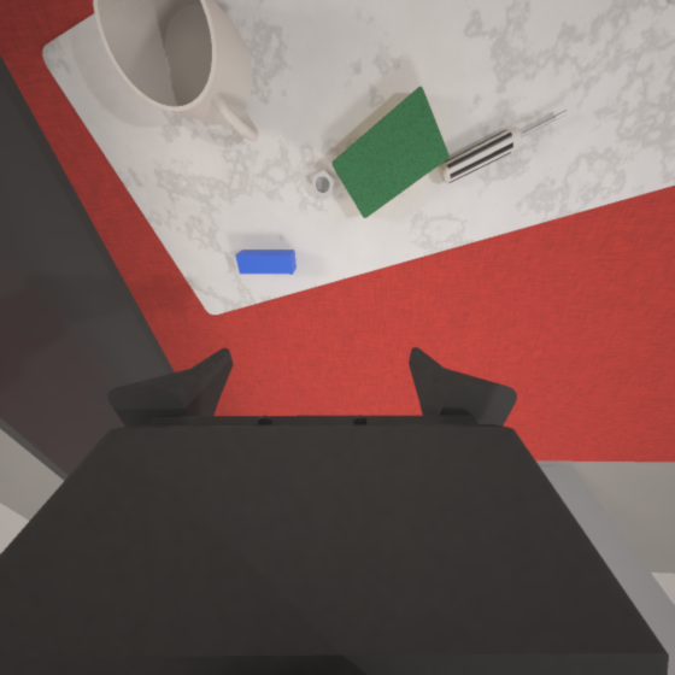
**Could you estimate how far the mug at (181,58) is from the camera, in centimeters?**
~26.1 centimeters.

**between the screwdriver at (487,151) and the block at (266,262) which is further from camera**
The block.

**the surface at (470,159) vs the surface at (646,236), which is further away**
The surface at (646,236).

**i need the depth for the sponge at (392,154)
Answer in centimeters.**
~27.5 centimeters.

**Camera distance of the nut at (315,183), in centimeters?**
~30.6 centimeters.

